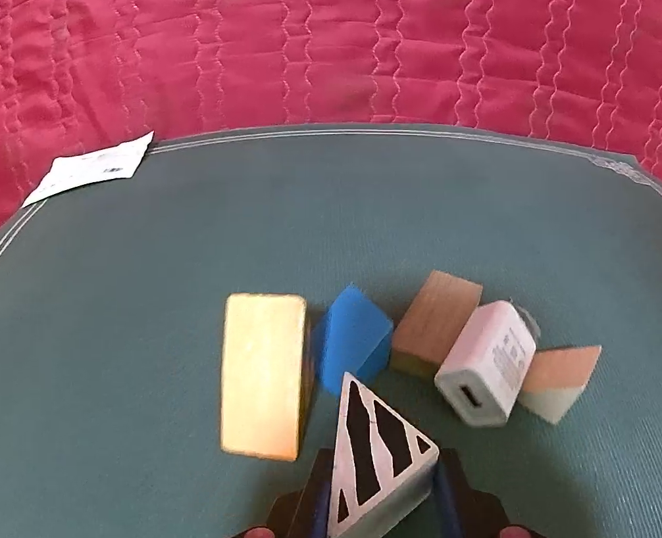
Q1. The green worktop located at [60, 386] is how far from the camera in m?
A1. 0.166 m

Q2. In the actual world, the striped triangular block located at [379, 458] is how far from the yellow block located at [264, 376] in m?
A2. 0.054 m

Q3. Depth comparison between the pink-and-mint wedge located at [560, 383] and the wooden block located at [436, 320]: which is farther?
A3. the wooden block

Q4. Camera-wise, the striped triangular block located at [379, 458] or the blue wedge located at [354, 346], which is closer?
A4. the striped triangular block

